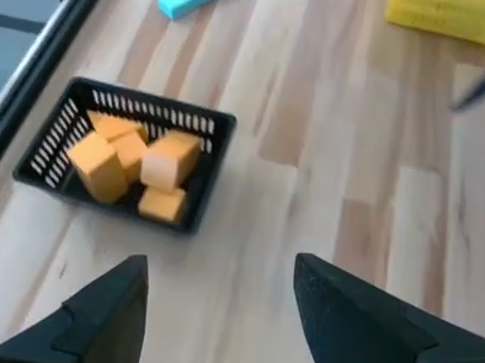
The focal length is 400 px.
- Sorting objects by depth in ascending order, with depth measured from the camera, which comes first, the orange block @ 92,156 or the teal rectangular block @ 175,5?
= the orange block
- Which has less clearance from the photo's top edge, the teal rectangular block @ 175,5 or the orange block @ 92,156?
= the teal rectangular block
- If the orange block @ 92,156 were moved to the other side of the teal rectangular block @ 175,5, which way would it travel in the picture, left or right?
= right
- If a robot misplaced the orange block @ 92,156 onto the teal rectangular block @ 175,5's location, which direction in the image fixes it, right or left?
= left
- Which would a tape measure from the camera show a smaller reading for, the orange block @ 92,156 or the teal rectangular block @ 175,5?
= the orange block
